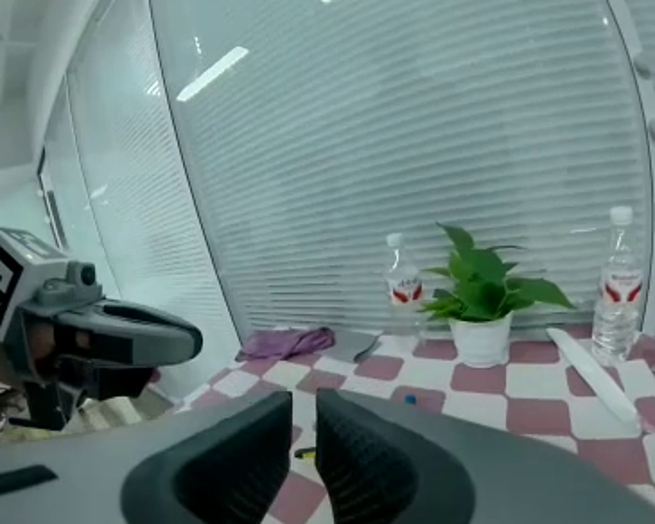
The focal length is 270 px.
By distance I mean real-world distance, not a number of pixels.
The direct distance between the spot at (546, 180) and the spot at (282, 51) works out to 60.8 cm.
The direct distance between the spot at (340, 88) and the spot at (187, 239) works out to 70.4 cm.
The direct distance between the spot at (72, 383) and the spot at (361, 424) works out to 24.6 cm.
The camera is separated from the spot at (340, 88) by 50.7 cm.
